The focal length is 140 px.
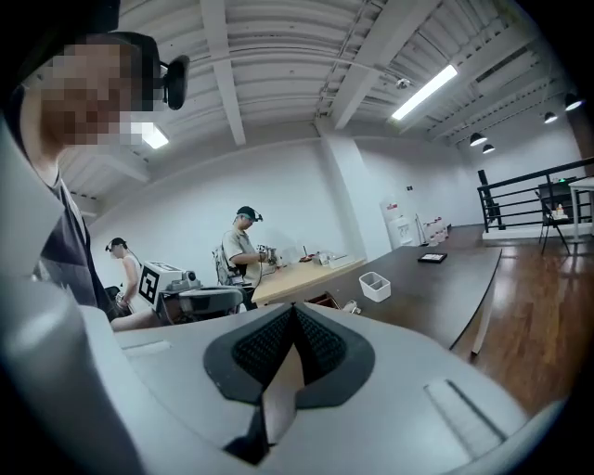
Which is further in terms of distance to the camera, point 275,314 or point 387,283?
point 387,283

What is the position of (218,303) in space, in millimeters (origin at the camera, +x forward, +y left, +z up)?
(170, 108, -96)

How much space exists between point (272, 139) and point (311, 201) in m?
1.165

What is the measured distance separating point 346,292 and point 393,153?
3.366m

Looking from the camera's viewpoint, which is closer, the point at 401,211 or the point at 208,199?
the point at 208,199

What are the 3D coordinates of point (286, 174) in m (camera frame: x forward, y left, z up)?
(2.043, 0.147, 0.921)

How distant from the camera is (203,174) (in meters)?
1.797

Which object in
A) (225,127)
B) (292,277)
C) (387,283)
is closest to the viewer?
(387,283)

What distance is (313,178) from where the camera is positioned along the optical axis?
2122 millimetres

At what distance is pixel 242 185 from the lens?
191.8cm

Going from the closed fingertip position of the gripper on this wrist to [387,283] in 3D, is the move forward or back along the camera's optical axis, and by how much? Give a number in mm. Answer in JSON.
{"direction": "forward", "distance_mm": 423}

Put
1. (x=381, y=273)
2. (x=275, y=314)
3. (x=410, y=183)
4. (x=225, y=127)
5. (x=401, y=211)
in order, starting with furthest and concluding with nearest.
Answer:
(x=410, y=183), (x=401, y=211), (x=225, y=127), (x=381, y=273), (x=275, y=314)

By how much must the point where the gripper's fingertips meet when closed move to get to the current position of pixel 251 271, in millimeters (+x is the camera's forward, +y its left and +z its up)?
(1230, 439, -308)

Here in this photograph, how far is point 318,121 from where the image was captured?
1.963 m

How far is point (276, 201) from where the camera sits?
6.594 ft

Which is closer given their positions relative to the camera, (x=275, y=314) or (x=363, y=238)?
(x=275, y=314)

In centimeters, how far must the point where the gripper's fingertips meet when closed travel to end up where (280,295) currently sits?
100.0

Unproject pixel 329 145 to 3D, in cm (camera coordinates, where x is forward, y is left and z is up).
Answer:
(197.9, -52.4, 143.1)

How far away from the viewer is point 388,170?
2428mm

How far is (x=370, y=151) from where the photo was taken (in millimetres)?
2371

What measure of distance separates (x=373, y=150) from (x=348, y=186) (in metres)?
1.319

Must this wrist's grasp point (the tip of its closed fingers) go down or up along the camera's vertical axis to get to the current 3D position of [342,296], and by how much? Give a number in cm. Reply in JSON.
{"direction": "down", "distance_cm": 26.4}

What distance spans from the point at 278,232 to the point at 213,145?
5.542 feet

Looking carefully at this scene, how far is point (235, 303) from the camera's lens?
0.180 meters

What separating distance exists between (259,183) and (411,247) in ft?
6.521

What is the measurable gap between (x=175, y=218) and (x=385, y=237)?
3274 millimetres

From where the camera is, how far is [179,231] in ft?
5.683
